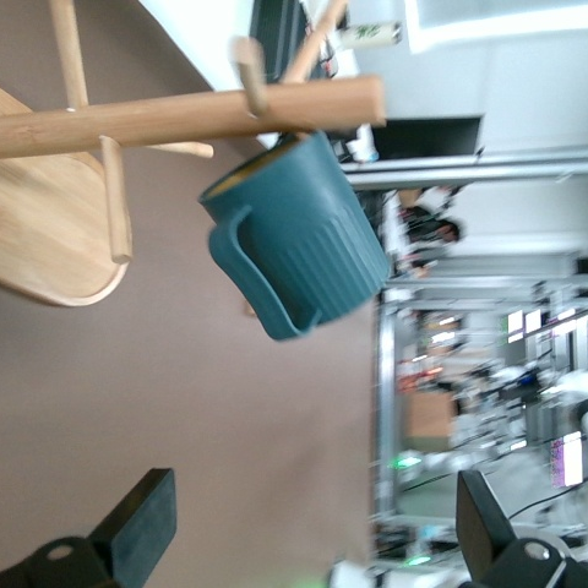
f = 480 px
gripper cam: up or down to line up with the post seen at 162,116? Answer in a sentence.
To line up on the post seen at 162,116, the camera view shows the gripper should go up.
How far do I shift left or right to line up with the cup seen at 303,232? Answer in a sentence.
With respect to the gripper tips, the lateral displacement of the cup seen at 303,232 is 13 millimeters to the left.
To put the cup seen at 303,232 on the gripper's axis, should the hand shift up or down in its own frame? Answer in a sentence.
In the tool frame, the vertical direction toward the cup seen at 303,232 is up.
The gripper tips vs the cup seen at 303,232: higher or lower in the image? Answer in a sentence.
In the image, the gripper tips appear lower than the cup seen at 303,232.
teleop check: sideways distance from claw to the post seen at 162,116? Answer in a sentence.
For the fingers to line up with the post seen at 162,116, the hand should shift 90 millimeters to the left.
